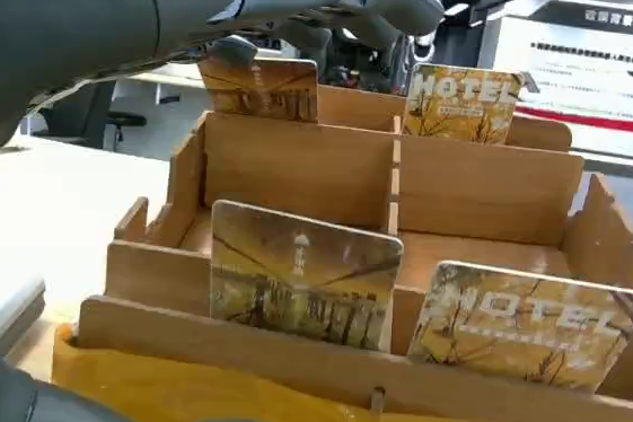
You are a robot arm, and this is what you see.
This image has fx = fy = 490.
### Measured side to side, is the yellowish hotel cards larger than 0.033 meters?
Yes.

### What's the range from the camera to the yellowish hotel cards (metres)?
0.134 meters.

